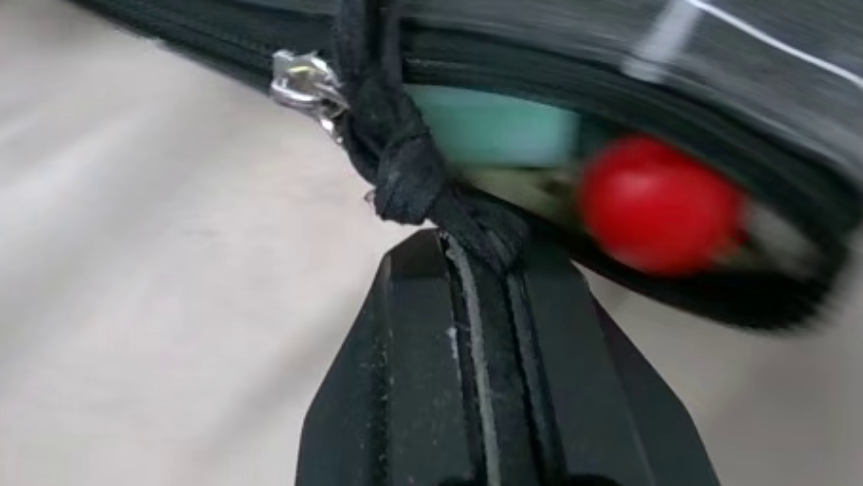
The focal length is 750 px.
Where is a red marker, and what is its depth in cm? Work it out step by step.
Position in the image: (657, 209)
Edges: (585, 174), (729, 246)
Span in the image = √((729 - 585)² + (246 - 174)²) = 161 px
Real span ≈ 1.8 cm
Depth = focal length · real span / span in the image = 750 · 1.8 / 161 = 8.4 cm
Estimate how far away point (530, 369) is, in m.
0.066
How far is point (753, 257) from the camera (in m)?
0.089
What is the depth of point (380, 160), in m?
0.086
